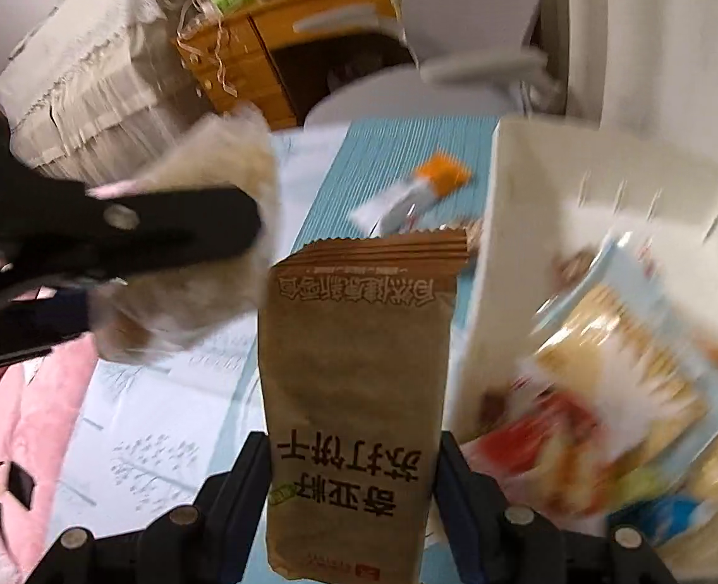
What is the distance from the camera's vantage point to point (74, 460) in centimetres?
32.5

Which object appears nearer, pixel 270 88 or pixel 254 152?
pixel 254 152

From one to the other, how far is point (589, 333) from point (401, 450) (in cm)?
16.9

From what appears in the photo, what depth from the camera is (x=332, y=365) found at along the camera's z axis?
0.343 ft

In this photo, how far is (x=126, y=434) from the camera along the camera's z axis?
325 millimetres

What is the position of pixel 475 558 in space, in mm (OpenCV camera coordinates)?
(25, 55, 64)

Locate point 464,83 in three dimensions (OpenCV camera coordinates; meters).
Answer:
(0.150, -0.302, 0.484)

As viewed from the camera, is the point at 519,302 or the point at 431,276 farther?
the point at 519,302

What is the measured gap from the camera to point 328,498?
0.348 feet

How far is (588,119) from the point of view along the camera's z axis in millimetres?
541

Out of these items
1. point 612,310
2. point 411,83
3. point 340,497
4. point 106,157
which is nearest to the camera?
point 340,497

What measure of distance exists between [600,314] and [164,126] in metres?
1.612

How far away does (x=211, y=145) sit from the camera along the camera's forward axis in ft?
0.323

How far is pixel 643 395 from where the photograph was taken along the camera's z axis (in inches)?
7.03

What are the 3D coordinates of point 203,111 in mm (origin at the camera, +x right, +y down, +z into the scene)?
(-621, -759, 1380)

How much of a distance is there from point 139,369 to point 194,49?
4.098 feet

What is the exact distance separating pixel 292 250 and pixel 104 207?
1.074 ft

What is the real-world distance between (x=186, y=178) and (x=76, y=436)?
423 millimetres

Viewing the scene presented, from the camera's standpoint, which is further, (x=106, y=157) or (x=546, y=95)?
(x=106, y=157)

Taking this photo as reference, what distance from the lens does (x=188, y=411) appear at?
32.1 cm

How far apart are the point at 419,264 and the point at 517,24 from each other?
726 millimetres

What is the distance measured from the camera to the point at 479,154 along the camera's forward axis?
40.2cm

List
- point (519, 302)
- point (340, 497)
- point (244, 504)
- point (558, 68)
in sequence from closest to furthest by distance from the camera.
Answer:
point (244, 504) → point (340, 497) → point (519, 302) → point (558, 68)
